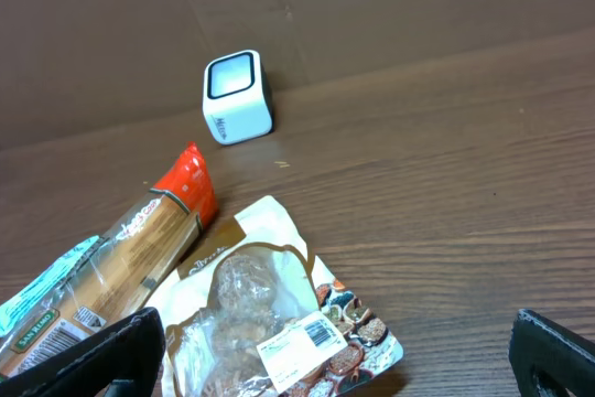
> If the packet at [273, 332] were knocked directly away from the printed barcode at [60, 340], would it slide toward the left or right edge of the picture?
Right
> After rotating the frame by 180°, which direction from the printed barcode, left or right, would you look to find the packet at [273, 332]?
Left
